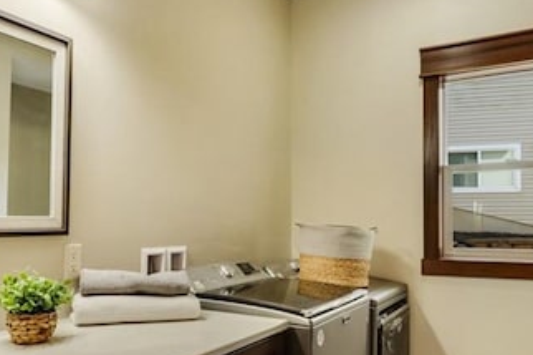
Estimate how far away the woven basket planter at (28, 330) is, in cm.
134.4
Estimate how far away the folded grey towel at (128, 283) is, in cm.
167.2
